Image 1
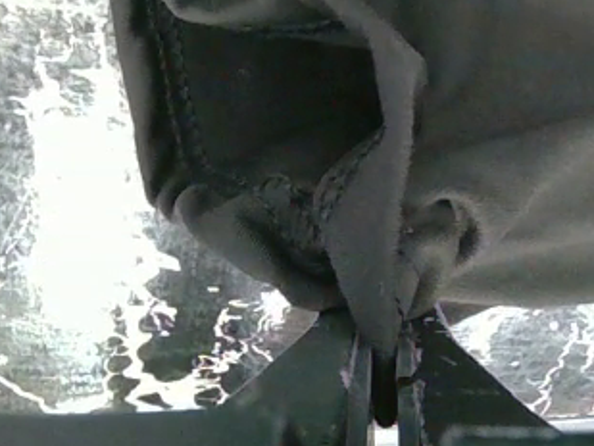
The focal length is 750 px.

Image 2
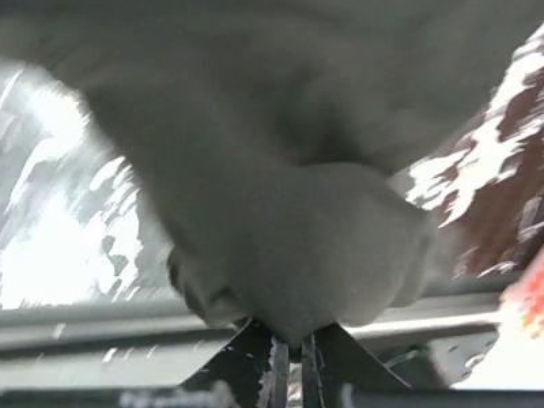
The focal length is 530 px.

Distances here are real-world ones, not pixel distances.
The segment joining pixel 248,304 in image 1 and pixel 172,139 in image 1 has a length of nine centimetres.
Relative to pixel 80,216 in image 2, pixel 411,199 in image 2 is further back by six centimetres.
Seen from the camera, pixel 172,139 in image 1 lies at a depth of twenty centimetres.
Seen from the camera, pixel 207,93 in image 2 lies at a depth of twenty centimetres.
